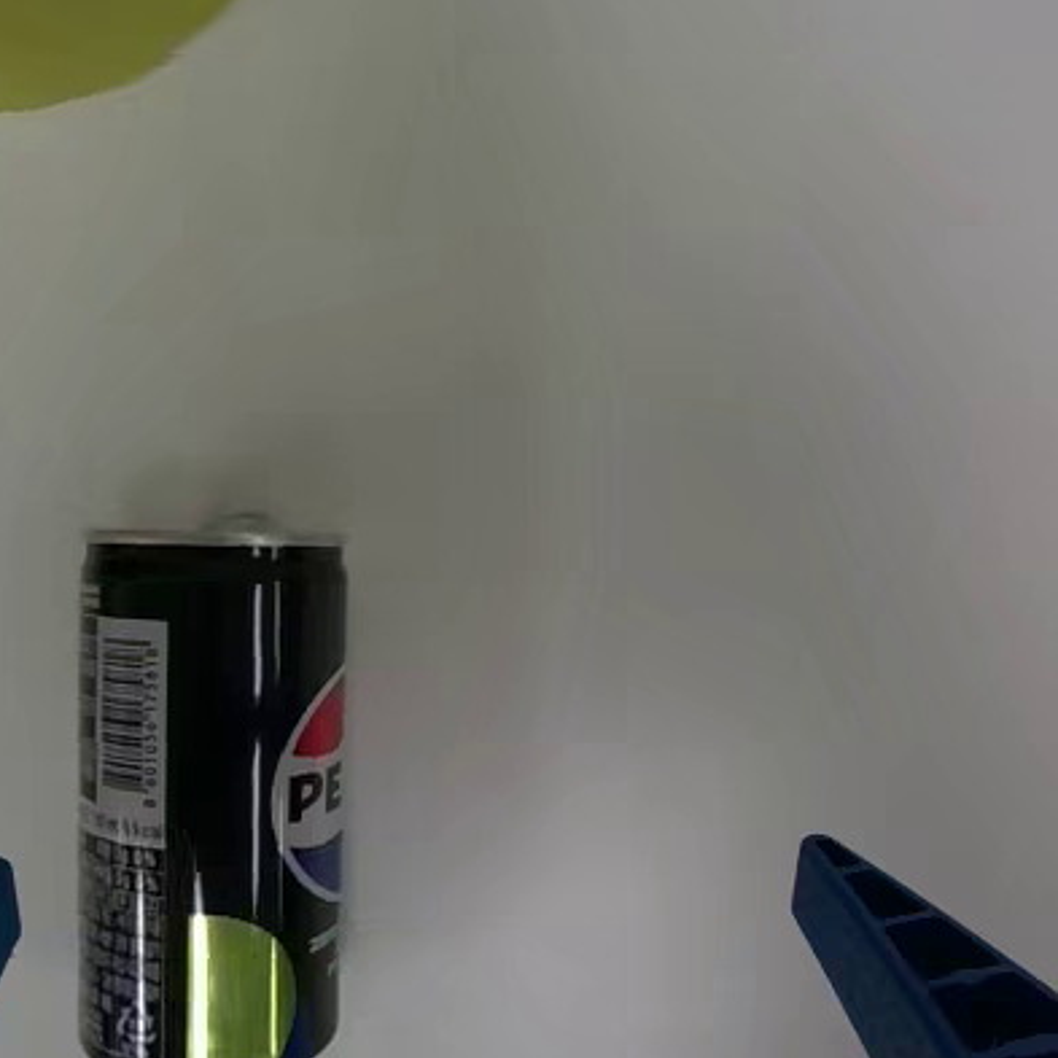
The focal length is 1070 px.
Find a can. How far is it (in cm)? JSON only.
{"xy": [211, 808], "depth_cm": 18.9}
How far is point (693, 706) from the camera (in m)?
0.23
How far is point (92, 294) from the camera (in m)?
0.24
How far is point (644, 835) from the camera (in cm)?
23.2
